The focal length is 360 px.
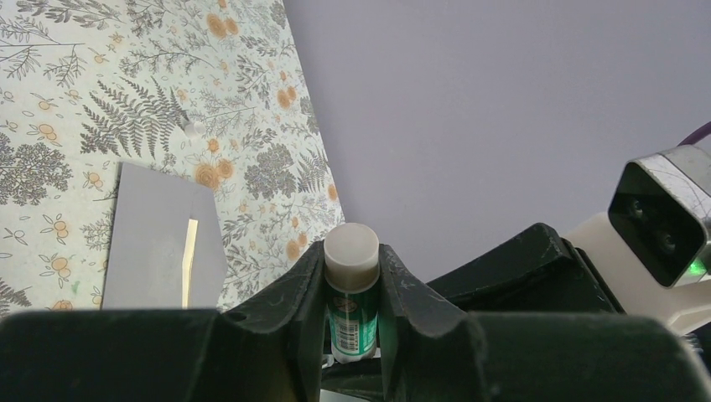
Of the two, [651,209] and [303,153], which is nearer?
[651,209]

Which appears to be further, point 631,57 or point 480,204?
point 480,204

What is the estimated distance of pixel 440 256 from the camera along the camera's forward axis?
2.819 feet

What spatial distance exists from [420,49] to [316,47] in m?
0.242

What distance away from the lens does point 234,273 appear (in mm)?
538

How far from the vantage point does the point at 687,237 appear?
129 mm

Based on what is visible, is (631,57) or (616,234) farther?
(631,57)

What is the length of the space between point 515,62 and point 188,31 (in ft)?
1.898

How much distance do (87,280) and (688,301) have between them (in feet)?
1.511

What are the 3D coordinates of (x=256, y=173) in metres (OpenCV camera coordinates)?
(-0.173, -0.054, 0.622)

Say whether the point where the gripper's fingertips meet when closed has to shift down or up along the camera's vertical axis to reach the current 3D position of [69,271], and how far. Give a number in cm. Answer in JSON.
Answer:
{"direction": "down", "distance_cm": 4.7}

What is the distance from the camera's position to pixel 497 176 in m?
0.759

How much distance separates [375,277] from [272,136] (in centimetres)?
60.2

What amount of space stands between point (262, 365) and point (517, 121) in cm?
76.8

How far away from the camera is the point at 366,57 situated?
791mm

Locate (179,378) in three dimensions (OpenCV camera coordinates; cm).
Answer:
(-1.6, 1.6, 3.3)

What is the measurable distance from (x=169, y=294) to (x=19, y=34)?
0.304m

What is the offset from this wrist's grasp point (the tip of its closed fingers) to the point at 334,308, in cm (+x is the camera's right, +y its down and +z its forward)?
(-0.6, 1.8, -2.1)

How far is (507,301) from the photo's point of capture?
7.02 inches

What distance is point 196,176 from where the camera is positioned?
1.652ft

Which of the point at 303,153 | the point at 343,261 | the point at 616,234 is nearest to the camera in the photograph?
the point at 343,261

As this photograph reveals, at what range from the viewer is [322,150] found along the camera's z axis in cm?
83.8

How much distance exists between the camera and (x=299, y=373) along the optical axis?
0.077 meters

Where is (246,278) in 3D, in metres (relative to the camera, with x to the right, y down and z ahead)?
(-0.171, 0.115, 0.560)

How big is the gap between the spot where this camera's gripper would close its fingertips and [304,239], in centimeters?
58.0

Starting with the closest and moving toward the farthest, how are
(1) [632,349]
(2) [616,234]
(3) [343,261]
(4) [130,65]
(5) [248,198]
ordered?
(1) [632,349], (3) [343,261], (2) [616,234], (4) [130,65], (5) [248,198]

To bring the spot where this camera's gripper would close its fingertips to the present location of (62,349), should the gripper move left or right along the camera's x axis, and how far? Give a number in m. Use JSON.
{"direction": "left", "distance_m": 0.024}
